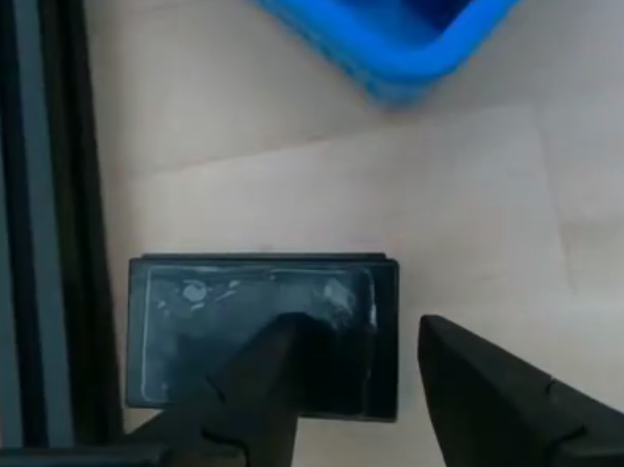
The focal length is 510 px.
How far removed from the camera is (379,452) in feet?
0.361

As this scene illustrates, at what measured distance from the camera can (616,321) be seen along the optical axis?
4.08 inches

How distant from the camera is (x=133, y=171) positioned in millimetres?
122

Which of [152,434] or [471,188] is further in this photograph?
[471,188]

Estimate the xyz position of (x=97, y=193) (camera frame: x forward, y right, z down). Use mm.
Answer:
(120, -51, -9)

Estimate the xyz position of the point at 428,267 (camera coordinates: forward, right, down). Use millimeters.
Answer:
(110, 25, 7)

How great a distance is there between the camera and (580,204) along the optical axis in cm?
10.6

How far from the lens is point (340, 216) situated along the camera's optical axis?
114 millimetres

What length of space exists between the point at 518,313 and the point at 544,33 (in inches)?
2.32

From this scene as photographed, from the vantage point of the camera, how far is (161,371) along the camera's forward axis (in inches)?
4.16

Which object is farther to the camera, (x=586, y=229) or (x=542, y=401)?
(x=586, y=229)

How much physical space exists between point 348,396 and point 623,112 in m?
0.080

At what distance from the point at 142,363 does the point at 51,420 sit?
21mm

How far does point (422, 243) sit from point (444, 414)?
0.036m

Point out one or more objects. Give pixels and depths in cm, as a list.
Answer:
- dark grey block (195,325): 10.6 cm

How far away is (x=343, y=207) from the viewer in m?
0.114

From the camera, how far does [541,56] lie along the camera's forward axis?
0.108 m
